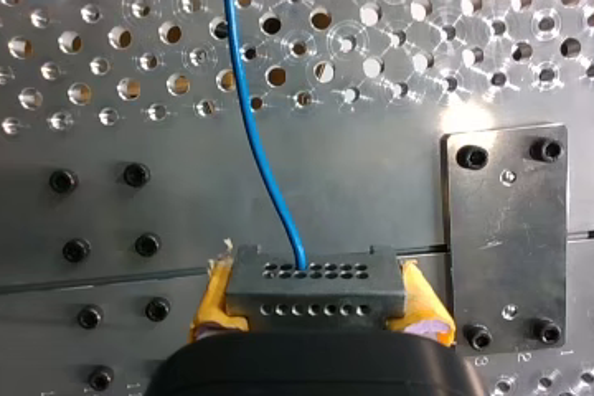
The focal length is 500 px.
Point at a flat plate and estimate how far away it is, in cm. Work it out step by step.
Location: (505, 236)
Edge pixels: (504, 127), (504, 352)
Apparent size = 352 - 127 = 225 px
Actual size ≈ 10.0 cm
Depth = focal length * actual size / apparent size = 500 * 10.0 / 225 = 22.2 cm
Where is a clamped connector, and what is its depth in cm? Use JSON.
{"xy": [314, 286], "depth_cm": 11.2}
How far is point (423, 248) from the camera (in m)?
0.220
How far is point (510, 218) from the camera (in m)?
0.213
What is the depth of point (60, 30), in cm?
19.7
